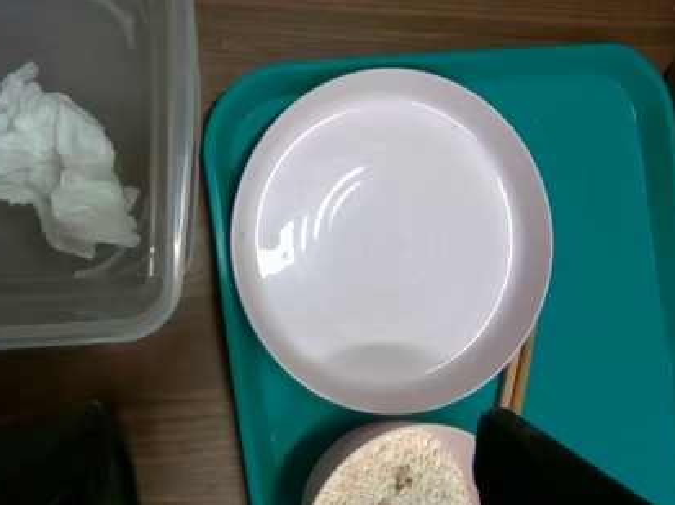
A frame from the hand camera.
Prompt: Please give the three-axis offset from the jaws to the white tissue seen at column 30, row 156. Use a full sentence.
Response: In gripper coordinates, the offset from the fingertips to the white tissue seen at column 30, row 156 is 114mm left, 5mm up and 148mm forward.

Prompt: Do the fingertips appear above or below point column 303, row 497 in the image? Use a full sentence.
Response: The fingertips appear above point column 303, row 497 in the image.

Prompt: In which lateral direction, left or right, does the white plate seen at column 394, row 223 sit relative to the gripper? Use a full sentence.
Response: The white plate seen at column 394, row 223 is positioned to the gripper's right.

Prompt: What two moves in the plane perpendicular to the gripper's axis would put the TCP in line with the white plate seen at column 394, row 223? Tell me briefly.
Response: Move the gripper 56mm right and 52mm down.

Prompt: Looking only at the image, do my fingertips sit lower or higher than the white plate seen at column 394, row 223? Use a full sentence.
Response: The fingertips are lower in the image.

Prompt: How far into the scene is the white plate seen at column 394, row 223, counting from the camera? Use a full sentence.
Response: The picture puts the white plate seen at column 394, row 223 at a depth of 303mm.

